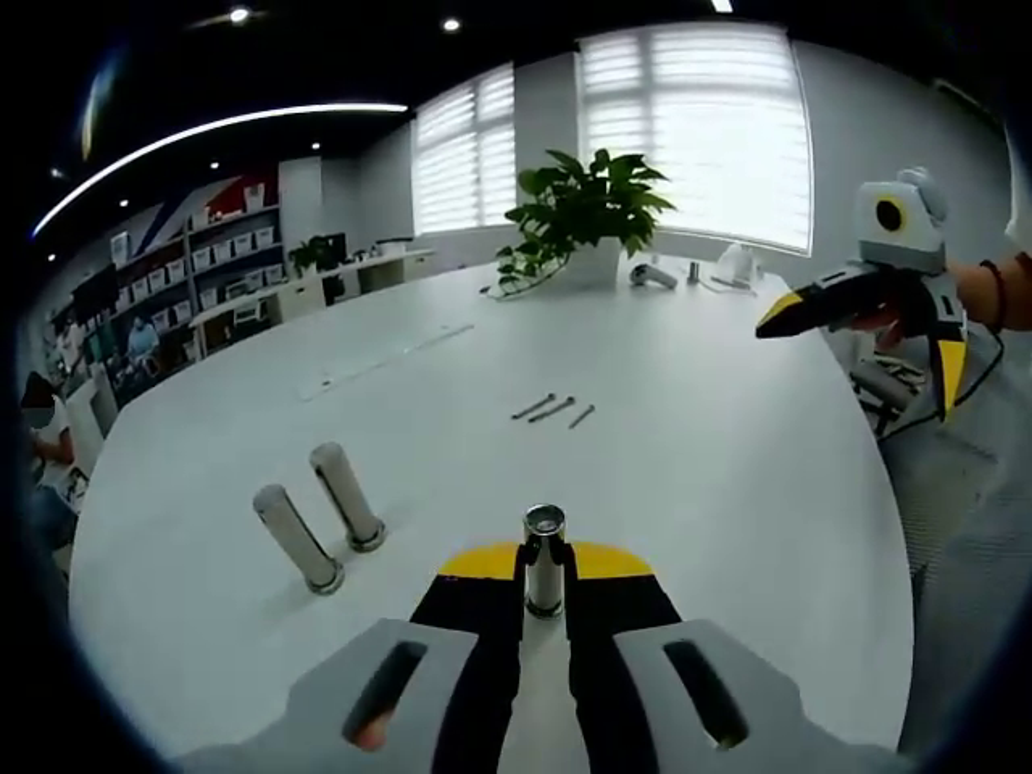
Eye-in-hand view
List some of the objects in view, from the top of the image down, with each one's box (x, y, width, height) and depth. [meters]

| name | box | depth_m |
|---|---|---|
| window blind | [413, 64, 103, 170] | 3.008 |
| green potted plant | [497, 148, 177, 147] | 0.711 |
| green potted plant | [289, 235, 45, 42] | 2.485 |

